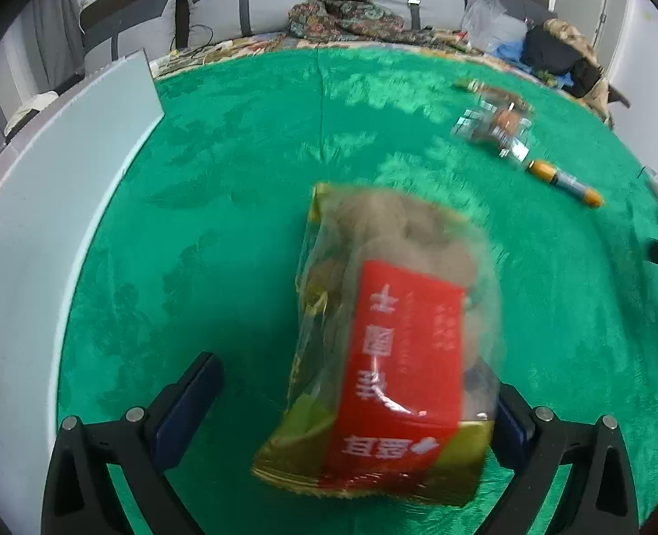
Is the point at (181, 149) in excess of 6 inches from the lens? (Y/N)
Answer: Y
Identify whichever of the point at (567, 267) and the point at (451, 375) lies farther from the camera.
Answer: point at (567, 267)
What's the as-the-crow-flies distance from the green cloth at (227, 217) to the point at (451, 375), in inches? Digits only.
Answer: 6.0
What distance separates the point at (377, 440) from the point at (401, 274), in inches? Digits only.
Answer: 1.8
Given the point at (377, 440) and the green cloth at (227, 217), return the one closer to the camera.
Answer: point at (377, 440)
